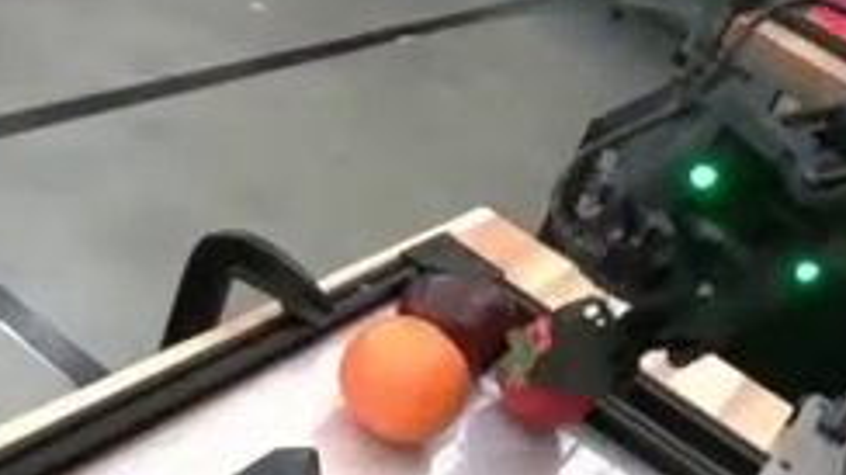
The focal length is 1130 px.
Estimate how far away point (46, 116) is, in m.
2.485
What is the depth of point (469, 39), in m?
3.892
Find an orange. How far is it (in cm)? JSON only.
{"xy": [403, 372], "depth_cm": 64.3}
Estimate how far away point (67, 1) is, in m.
2.980
